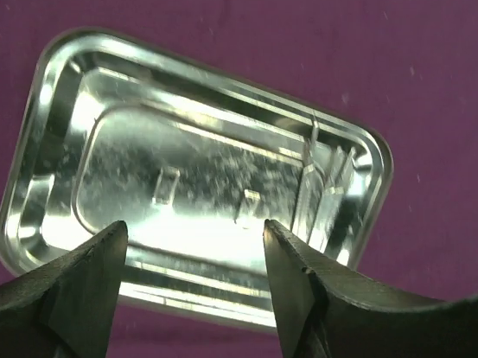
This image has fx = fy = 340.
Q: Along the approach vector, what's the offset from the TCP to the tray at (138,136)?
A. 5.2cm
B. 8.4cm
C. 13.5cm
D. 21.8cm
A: B
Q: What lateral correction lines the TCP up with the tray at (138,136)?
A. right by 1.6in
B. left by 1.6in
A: B
